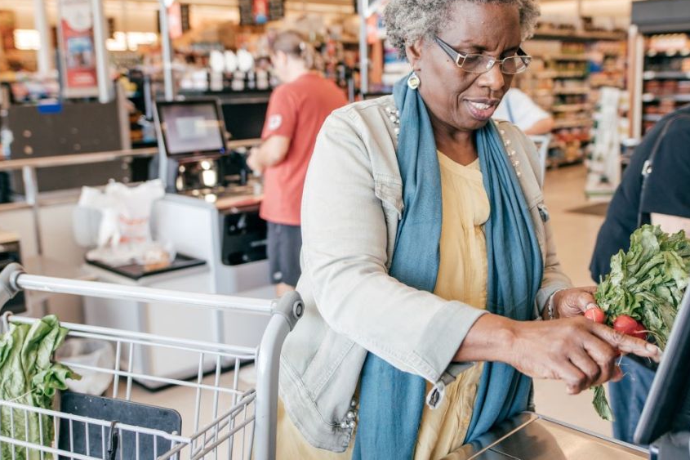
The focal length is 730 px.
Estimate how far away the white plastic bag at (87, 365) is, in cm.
315.0
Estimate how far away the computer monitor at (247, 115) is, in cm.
497.3
